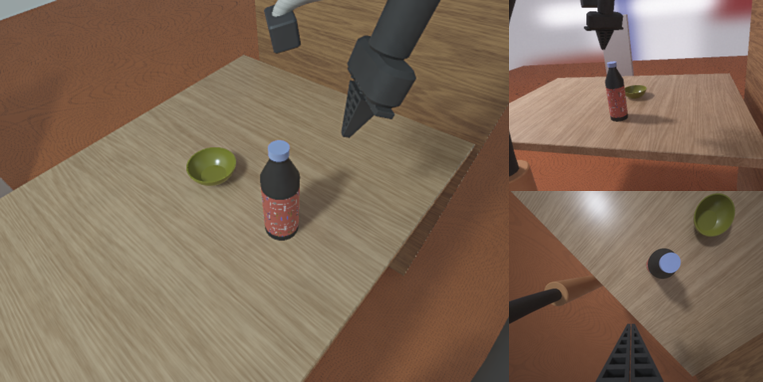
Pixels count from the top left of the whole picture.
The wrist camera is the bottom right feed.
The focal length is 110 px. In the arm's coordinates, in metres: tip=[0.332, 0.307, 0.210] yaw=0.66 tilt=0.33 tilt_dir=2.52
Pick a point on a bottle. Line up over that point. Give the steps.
Bottle: at (665, 263)
Spot straight below the gripper: (639, 286)
Offset right in the image ≈ 0.047 m
Offset up in the image ≈ 0.071 m
Image right, in the arm's axes = (cos(yaw), sin(yaw)) = (cos(0.66), sin(0.66)) = (0.790, 0.613)
Image up, in the arm's axes = (-sin(yaw), cos(yaw)) = (-0.613, 0.790)
Move = offset right · image right + offset up · image up = 0.047 · (0.790, 0.613) + 0.071 · (-0.613, 0.790) = (-0.006, 0.085) m
Target = tip + move = (0.332, 0.307) + (-0.006, 0.085) = (0.326, 0.392) m
Distance to move = √((-0.006)² + 0.085²) = 0.085 m
Lined up already (within 0.02 m)? 0.085 ≥ 0.02, so no
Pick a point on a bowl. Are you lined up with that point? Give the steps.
Bowl: at (714, 215)
Spot straight below the gripper: (639, 286)
Offset right in the image ≈ 0.218 m
Offset up in the image ≈ 0.218 m
Image right, in the arm's axes = (cos(yaw), sin(yaw)) = (cos(0.66), sin(0.66)) = (0.790, 0.613)
Image up, in the arm's axes = (-sin(yaw), cos(yaw)) = (-0.613, 0.790)
Move = offset right · image right + offset up · image up = 0.218 · (0.790, 0.613) + 0.218 · (-0.613, 0.790) = (0.039, 0.306) m
Target = tip + move = (0.332, 0.307) + (0.039, 0.306) = (0.371, 0.613) m
Distance to move = √(0.039² + 0.306²) = 0.308 m
Lined up (within 0.02 m)? 0.308 ≥ 0.02, so no
